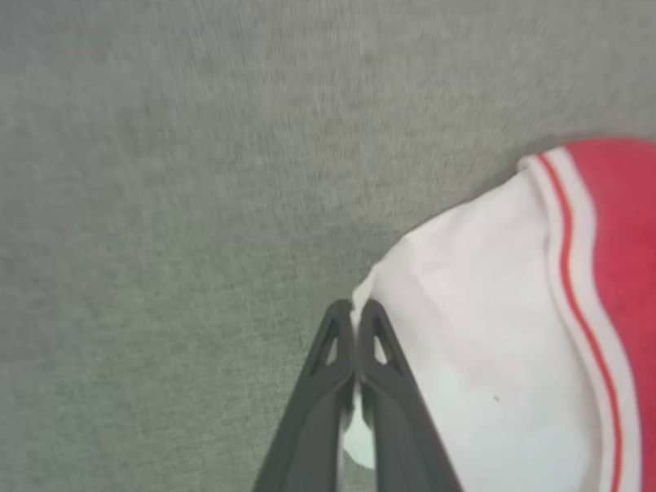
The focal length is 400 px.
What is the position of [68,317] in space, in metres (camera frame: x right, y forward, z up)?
(-0.087, 0.140, -0.024)

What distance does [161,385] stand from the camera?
5.62 inches

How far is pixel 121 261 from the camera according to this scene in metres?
0.140

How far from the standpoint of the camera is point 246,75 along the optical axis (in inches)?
5.56

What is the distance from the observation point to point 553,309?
5.39 inches

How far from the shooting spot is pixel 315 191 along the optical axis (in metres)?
0.143

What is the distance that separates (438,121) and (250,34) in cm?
7.3

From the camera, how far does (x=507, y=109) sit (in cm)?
14.5

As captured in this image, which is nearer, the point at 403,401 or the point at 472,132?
the point at 403,401

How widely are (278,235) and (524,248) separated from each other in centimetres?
8.7

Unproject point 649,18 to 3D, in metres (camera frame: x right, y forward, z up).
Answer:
(0.131, 0.148, 0.094)

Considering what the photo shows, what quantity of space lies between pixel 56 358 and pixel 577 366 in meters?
0.181

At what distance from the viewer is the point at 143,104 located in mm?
140

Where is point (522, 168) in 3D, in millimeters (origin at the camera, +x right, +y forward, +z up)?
(73, 145, 29)

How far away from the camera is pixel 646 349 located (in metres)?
0.138

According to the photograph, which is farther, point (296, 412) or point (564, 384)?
point (564, 384)

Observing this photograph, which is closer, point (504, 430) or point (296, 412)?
point (296, 412)

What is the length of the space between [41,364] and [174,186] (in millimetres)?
75

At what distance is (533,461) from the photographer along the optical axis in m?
0.132

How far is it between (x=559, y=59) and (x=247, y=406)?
17.5cm

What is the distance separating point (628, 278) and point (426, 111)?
0.097 meters
